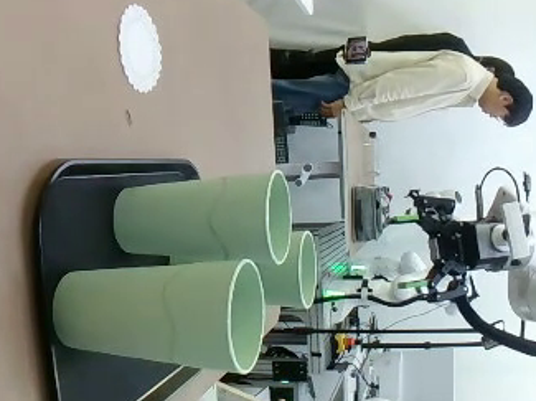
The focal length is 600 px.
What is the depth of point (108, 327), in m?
0.438
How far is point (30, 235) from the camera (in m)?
0.450
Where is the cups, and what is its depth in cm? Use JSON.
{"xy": [162, 312], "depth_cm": 41.9}
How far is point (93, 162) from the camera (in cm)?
51.2
